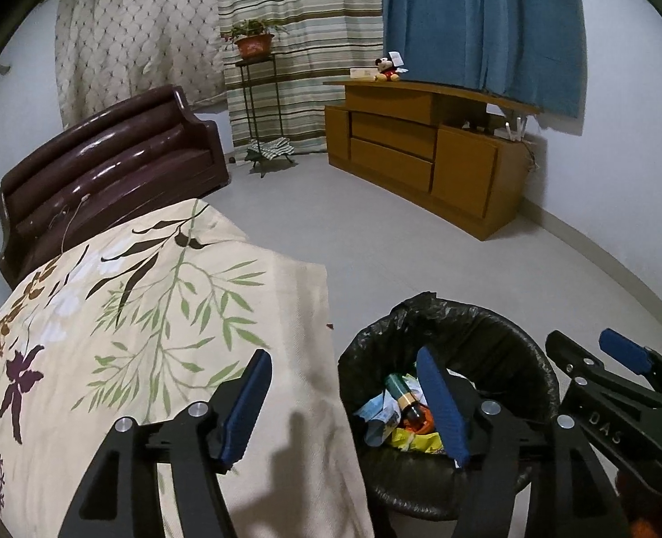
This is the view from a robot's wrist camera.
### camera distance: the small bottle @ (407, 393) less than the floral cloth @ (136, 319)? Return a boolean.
false

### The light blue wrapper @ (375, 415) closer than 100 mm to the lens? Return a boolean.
false

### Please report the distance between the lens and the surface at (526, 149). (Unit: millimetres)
approx. 997 mm

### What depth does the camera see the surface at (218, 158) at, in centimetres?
approx. 183.0 cm

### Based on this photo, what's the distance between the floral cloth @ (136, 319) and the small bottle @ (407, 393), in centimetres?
approx. 29.8 cm

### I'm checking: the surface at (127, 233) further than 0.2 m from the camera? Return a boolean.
true

